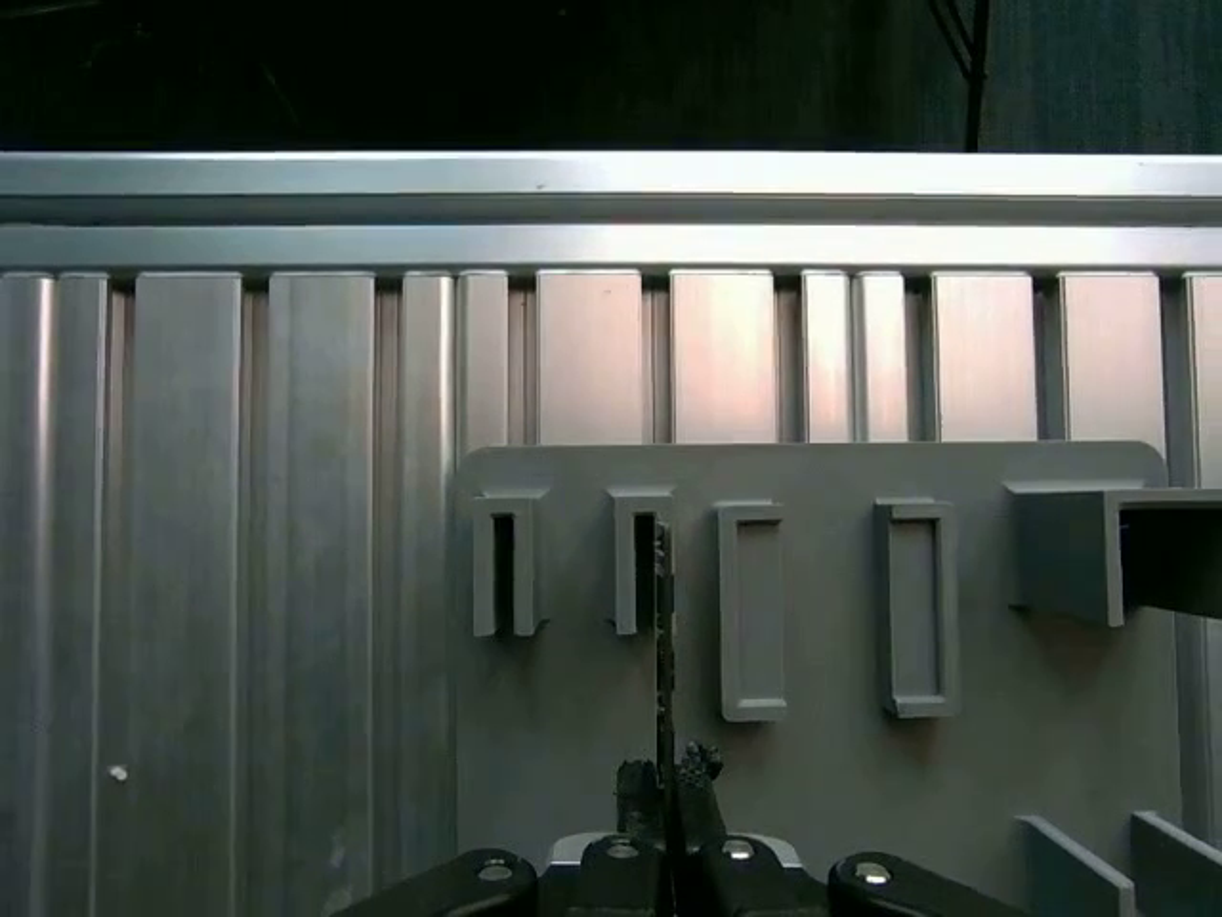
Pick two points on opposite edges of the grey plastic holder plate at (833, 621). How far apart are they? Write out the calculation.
Actual span ~ 20.8 cm
Edges: (455, 673), (1173, 673)
Span in the image = 1173 - 455 = 718 px
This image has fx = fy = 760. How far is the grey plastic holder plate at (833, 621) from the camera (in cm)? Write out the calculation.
Depth = focal length * actual span / span in the image = 760 * 20.8 / 718 = 22.0 cm
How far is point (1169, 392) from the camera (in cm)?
23.0
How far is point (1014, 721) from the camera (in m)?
0.22
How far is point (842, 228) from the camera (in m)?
0.23
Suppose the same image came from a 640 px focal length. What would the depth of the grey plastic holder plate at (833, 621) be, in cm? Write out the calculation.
Depth = focal length * actual span / span in the image = 640 * 20.8 / 718 = 18.5 cm
